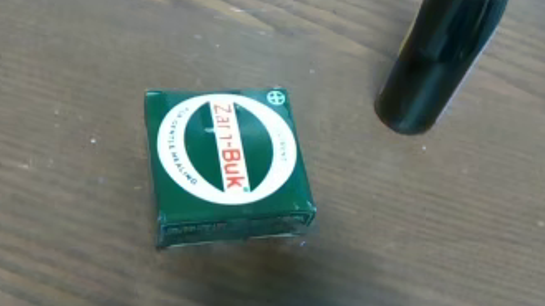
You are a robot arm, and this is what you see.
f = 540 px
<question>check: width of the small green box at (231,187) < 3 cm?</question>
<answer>No</answer>
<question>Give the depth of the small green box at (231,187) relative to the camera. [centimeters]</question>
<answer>Roughly 20.6 cm</answer>
